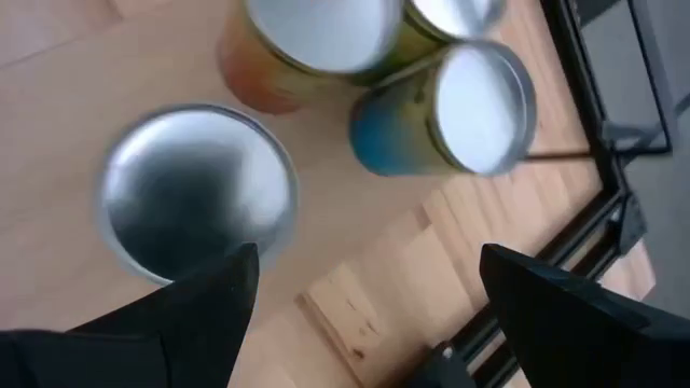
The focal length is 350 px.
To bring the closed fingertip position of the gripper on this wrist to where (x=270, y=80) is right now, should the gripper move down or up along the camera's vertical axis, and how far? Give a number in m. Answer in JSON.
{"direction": "up", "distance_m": 0.075}

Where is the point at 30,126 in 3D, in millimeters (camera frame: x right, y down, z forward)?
(-161, -36, 178)

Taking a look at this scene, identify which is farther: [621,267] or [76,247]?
[621,267]

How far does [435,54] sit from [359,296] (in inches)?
8.28

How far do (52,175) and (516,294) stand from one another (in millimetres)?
222

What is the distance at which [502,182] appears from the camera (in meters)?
0.373

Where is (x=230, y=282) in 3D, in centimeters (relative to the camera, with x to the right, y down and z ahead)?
(-2.7, 2.0, 8.3)

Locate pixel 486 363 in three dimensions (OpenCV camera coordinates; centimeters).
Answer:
(14.8, 17.1, 35.6)

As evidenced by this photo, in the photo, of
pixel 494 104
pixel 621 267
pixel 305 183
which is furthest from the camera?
pixel 621 267

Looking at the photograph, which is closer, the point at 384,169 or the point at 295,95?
the point at 295,95

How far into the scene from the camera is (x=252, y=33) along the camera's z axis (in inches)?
5.44

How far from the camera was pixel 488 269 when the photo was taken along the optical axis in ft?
0.337

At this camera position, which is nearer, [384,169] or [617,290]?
[384,169]

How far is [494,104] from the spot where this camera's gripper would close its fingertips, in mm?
116

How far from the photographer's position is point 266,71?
0.161 metres

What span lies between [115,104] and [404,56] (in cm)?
16.2

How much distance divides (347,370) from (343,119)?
216 millimetres

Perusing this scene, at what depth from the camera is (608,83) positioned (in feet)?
1.369

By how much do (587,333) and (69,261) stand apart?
22.9cm

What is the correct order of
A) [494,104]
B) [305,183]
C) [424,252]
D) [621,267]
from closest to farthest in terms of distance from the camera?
[494,104] < [305,183] < [424,252] < [621,267]

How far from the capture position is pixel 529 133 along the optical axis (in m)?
0.189

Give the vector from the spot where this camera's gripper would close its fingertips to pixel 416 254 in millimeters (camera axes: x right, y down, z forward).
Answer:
(60, 37, 222)

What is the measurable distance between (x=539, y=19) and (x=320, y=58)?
0.365m

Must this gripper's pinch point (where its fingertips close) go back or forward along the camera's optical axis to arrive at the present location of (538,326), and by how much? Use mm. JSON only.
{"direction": "back", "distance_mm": 28}

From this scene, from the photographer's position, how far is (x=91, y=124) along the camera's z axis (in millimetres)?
188

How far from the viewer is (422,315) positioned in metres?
0.336

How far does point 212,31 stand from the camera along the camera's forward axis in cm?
21.1
